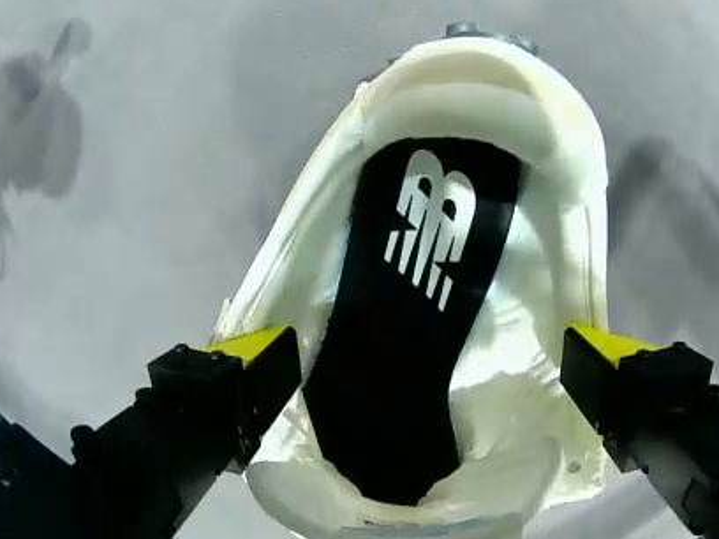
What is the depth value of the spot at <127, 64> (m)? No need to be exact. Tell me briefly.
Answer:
That's 0.17 m.
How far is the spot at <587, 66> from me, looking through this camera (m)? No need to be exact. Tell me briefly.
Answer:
Maybe 0.14 m.
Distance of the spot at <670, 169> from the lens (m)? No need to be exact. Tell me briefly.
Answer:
Roughly 0.15 m.
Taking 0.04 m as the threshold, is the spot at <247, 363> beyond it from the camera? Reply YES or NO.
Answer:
YES.
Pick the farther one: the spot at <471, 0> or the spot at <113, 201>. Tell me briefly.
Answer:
That's the spot at <113, 201>.
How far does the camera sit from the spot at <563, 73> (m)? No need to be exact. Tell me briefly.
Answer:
0.15 m.
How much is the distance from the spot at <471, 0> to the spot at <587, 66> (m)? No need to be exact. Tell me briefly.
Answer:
It comes to 0.07 m.
